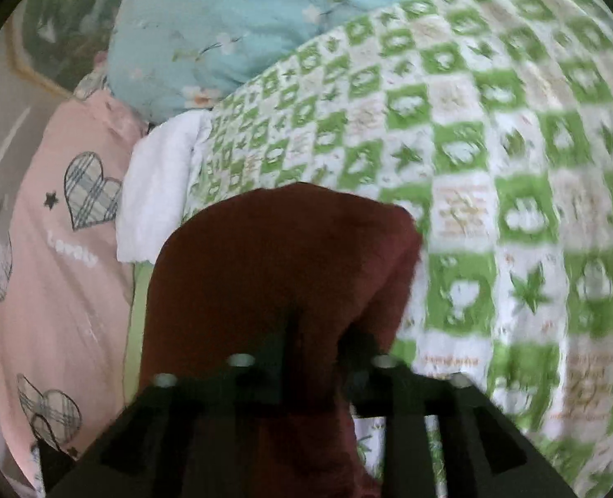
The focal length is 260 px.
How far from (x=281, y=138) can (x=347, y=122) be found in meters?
0.096

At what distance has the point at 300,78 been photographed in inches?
11.08

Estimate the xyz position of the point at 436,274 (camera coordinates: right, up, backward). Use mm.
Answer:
(71, -14, -126)

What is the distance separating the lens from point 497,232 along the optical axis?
0.110 m

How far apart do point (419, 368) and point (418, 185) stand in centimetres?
11.1

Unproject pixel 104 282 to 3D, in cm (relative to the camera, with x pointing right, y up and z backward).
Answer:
(-48.4, -8.0, -46.7)

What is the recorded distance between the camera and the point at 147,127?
1.813 ft

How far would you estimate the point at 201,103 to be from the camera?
44.2 cm

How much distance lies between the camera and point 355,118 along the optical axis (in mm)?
205

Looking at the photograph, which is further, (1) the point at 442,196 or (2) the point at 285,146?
(2) the point at 285,146

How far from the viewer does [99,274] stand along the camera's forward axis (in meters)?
0.459

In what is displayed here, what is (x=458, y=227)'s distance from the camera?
126 millimetres

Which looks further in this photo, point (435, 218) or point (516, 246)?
point (435, 218)

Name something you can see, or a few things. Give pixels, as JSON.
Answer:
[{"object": "red garment", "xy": [273, 274]}, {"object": "pink heart-print pillow", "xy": [62, 265]}]

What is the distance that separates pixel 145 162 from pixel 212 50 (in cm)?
31.1

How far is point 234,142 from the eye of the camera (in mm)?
358

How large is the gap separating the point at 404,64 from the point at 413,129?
8.1cm

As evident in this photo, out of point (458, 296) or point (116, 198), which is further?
point (116, 198)
